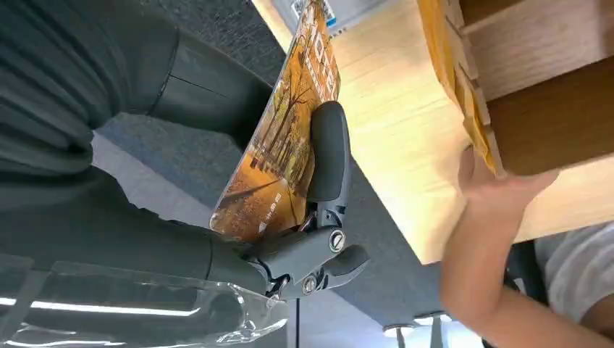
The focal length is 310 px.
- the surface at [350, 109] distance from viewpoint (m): 0.3
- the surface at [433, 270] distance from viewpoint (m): 2.2
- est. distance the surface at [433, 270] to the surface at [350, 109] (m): 2.2
